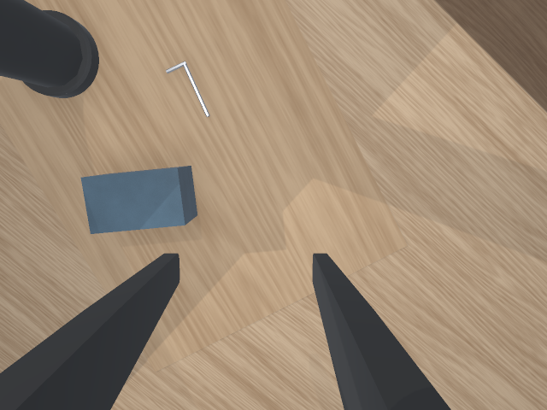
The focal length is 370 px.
> The hex key at pixel (192, 82) is how far from the camera?
42.4 cm.
> How much distance separates the camera from the block at pixel (139, 199)?
38.7 cm.
> depth of the point at (250, 25)
41.8 cm.
> Can you tell how far the point at (227, 144) is from the camera?
43.8 cm.
